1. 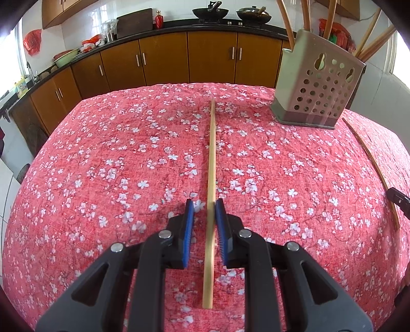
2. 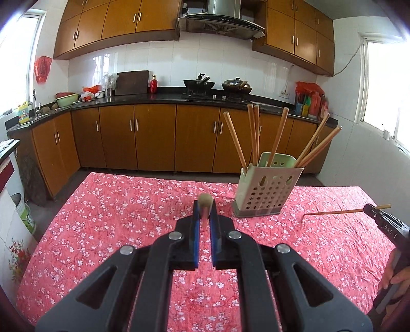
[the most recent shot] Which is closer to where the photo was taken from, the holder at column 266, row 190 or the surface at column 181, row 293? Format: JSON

{"value": "surface at column 181, row 293"}

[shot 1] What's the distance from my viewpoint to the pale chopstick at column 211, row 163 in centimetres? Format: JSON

{"value_cm": 15.2}

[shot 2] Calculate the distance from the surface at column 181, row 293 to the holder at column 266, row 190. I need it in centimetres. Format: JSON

{"value_cm": 25.3}

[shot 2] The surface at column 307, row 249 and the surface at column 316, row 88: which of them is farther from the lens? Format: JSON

{"value": "surface at column 316, row 88"}

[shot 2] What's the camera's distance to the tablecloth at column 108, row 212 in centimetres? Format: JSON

{"value_cm": 30.0}

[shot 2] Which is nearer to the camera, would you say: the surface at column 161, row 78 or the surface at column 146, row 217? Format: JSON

{"value": "surface at column 146, row 217"}

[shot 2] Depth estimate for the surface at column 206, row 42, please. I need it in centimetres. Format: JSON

{"value_cm": 137.9}

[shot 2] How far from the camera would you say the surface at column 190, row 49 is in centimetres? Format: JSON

{"value_cm": 141.1}

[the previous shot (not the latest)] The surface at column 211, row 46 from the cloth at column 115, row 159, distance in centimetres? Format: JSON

{"value_cm": 117.0}

